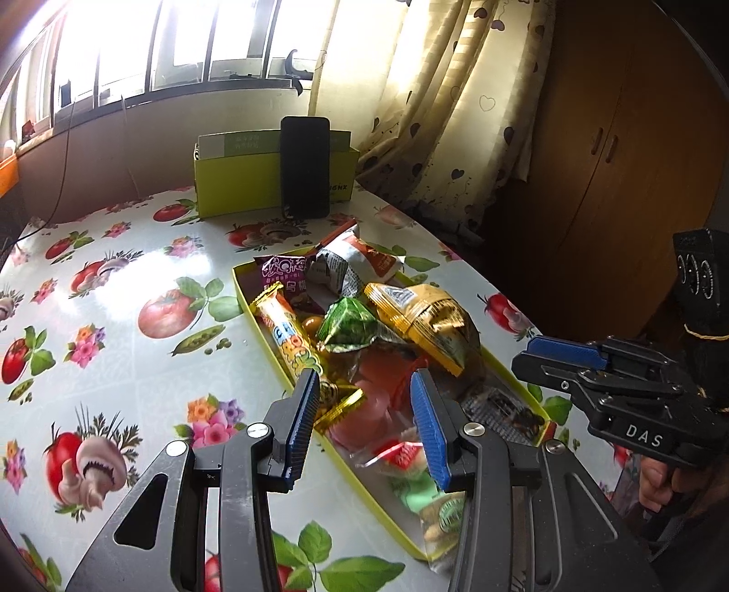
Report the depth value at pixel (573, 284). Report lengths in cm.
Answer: It's roughly 72.6 cm from the lens.
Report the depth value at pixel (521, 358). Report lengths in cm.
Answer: It's roughly 14.6 cm from the lens.
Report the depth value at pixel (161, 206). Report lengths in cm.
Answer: It's roughly 38.5 cm from the lens.
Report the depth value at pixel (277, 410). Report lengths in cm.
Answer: It's roughly 9.0 cm from the lens.
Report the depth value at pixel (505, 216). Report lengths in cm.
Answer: It's roughly 88.4 cm from the lens.
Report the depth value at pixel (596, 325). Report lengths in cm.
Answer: It's roughly 67.5 cm from the lens.
